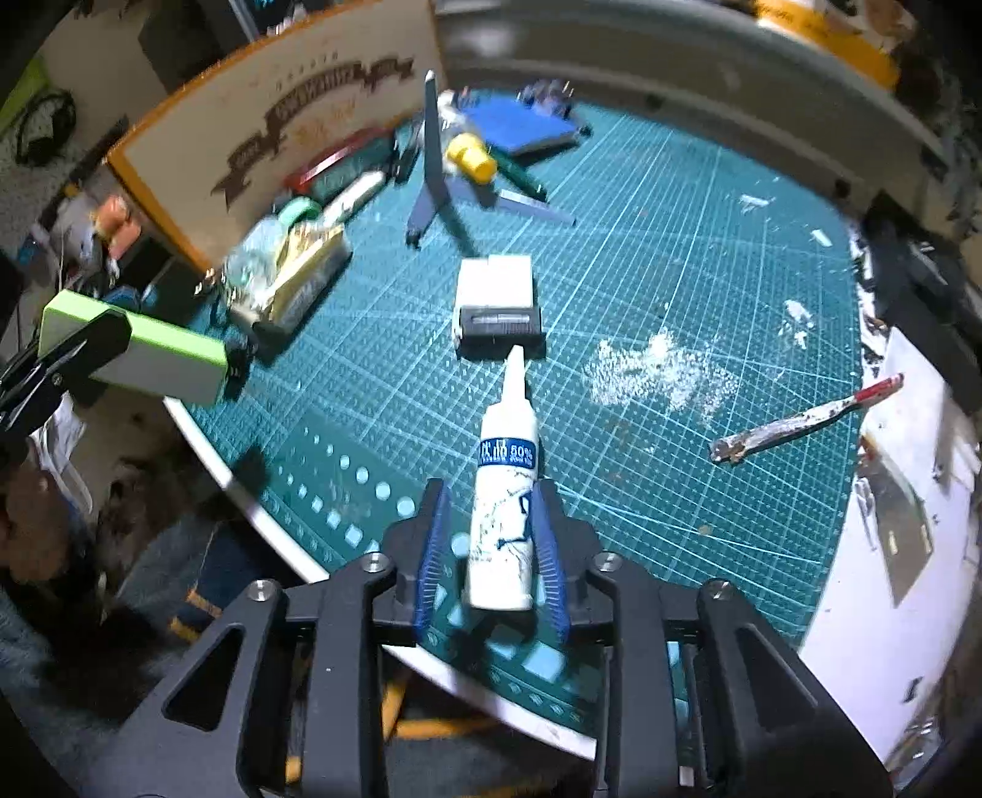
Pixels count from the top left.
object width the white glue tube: 23 millimetres.
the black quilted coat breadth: Not found.
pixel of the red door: Red door not found.
